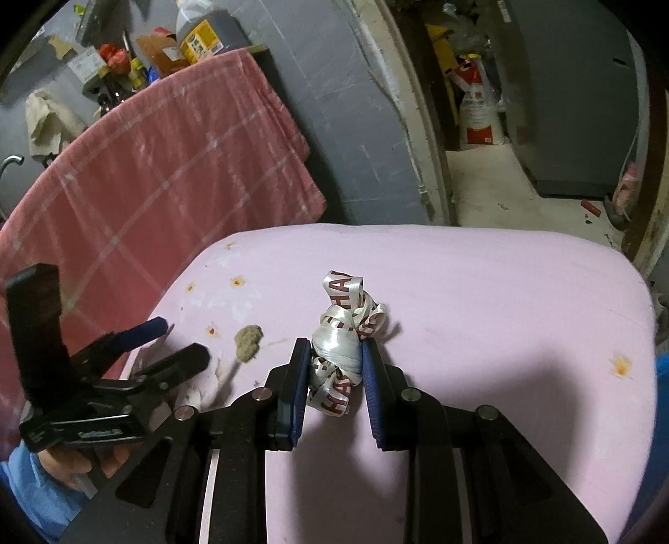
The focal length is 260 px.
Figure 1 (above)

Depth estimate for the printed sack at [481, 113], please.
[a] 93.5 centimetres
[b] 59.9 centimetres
a
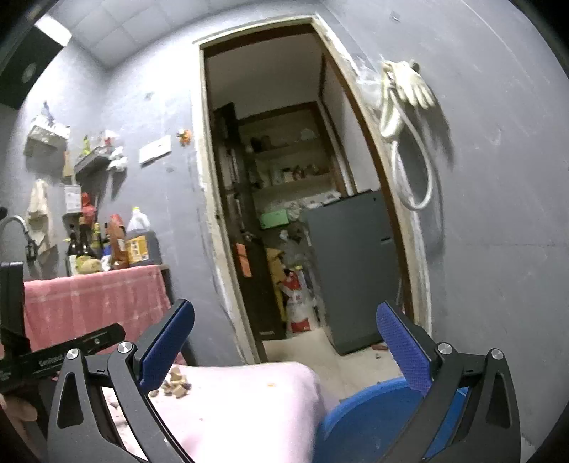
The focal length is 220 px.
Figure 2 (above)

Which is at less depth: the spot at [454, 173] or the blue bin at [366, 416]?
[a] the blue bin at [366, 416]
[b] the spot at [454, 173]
a
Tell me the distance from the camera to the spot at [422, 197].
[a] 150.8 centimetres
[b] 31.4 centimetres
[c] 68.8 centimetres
c
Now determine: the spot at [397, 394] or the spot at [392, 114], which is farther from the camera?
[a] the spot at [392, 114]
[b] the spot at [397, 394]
a
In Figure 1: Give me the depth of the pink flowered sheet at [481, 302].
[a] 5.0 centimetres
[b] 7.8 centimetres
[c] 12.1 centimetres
c
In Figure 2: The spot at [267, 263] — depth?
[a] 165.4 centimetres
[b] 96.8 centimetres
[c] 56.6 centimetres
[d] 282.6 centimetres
a
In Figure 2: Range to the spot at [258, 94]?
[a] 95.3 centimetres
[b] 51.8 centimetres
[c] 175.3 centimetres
c
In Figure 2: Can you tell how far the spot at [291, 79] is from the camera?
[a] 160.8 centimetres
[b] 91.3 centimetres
a
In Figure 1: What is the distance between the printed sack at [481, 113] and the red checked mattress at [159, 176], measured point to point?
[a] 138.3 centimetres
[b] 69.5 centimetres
a
